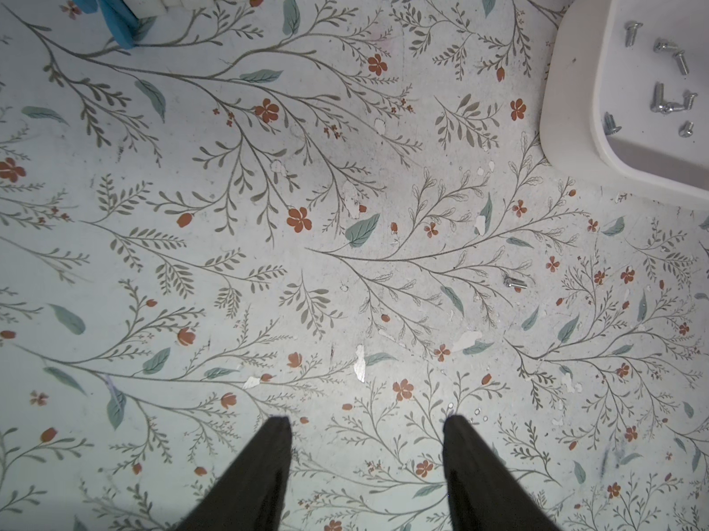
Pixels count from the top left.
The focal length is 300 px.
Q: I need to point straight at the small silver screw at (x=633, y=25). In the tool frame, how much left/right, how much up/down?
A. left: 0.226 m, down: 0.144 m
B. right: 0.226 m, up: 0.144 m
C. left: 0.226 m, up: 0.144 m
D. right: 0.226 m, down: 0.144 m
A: B.
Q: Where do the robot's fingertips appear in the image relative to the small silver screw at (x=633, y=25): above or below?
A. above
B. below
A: B.
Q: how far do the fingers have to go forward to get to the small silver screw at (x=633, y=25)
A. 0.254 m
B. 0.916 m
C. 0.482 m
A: A.
